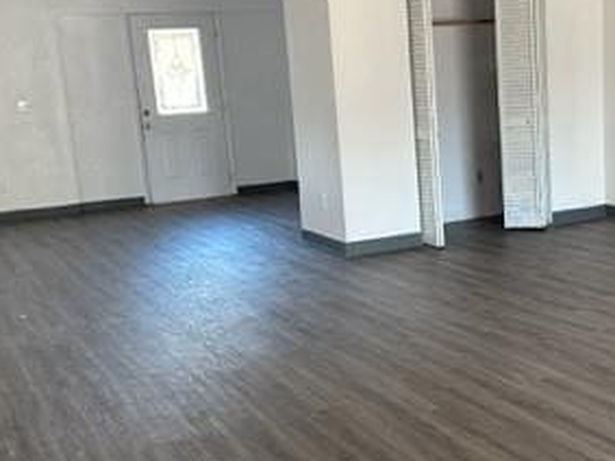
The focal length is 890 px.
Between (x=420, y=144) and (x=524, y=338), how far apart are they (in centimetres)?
261

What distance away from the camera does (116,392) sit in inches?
163

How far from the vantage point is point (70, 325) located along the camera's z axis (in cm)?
543

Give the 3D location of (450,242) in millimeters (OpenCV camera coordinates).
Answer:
(1142, 96, 6980)

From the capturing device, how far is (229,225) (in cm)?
874

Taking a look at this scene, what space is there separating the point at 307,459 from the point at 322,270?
3160mm

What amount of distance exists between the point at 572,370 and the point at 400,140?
315cm

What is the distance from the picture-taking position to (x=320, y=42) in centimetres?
658

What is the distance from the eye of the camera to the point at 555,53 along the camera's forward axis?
717 cm

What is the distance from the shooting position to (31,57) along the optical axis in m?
9.74

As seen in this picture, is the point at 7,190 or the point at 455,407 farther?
the point at 7,190

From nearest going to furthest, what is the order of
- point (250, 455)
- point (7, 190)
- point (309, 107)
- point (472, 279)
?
point (250, 455) < point (472, 279) < point (309, 107) < point (7, 190)

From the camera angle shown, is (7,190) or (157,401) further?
(7,190)

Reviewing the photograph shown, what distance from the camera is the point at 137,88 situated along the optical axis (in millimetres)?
10215

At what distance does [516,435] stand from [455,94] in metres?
4.72

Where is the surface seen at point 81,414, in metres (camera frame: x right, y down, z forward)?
(-0.96, 0.79, 3.91)

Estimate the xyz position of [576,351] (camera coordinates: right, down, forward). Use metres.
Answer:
(1.29, 0.58, 4.13)

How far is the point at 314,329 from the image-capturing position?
489 centimetres

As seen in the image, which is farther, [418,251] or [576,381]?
[418,251]

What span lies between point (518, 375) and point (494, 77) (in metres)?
4.26

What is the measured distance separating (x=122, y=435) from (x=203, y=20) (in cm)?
753

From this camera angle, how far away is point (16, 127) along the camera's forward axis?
32.0ft

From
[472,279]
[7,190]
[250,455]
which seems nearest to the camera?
[250,455]
